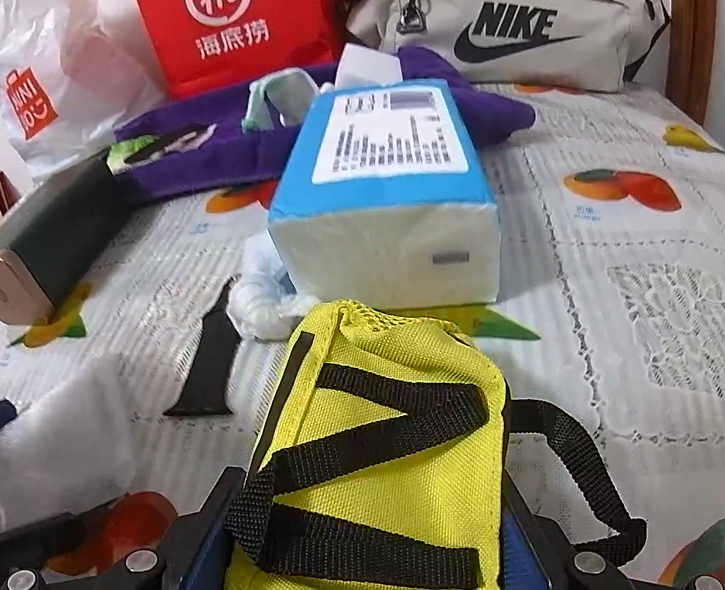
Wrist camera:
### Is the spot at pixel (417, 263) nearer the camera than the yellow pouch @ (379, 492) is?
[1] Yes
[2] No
[2]

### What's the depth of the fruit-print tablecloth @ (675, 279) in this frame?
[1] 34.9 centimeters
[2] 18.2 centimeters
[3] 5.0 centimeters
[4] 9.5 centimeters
[2]

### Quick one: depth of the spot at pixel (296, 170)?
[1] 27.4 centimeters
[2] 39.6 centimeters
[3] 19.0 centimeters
[3]

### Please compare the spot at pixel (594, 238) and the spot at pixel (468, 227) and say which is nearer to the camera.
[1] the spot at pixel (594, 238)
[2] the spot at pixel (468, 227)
[2]

